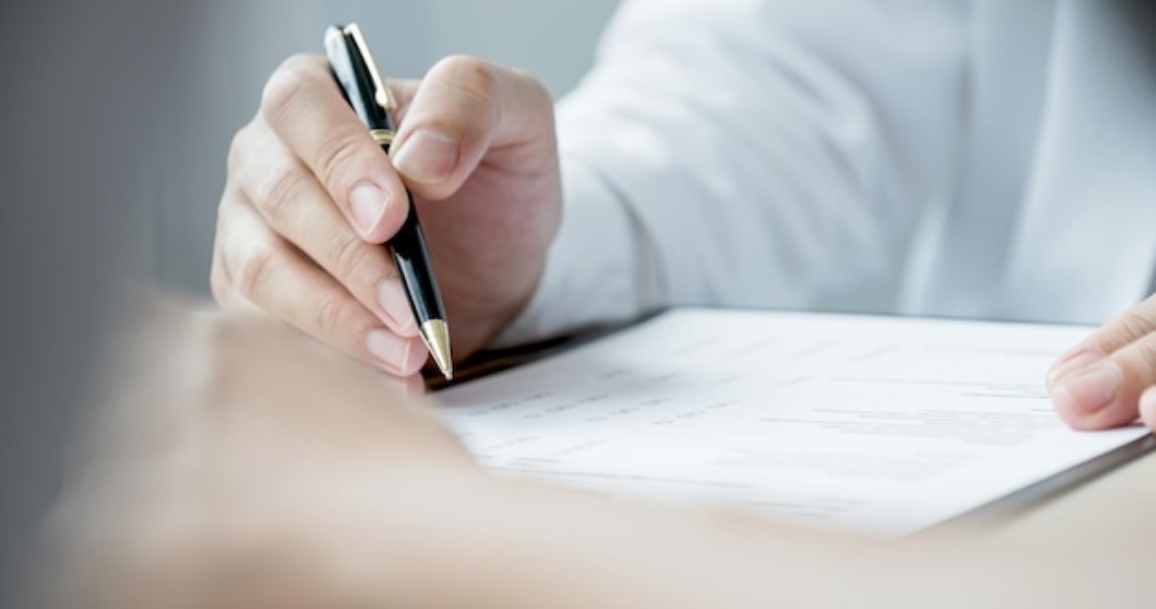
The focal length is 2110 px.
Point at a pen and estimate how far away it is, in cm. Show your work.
Location: (381, 131)
Endpoints: (344, 28), (447, 379)
Span in pixels = √((447 - 344)² + (379 - 28)²) = 366 px
Physical span ≈ 12.8 cm
Depth = focal length · physical span / span in pixels = 2110 · 12.8 / 366 = 73.8 cm
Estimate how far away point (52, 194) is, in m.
0.407
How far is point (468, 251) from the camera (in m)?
0.833
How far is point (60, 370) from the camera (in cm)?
41.2
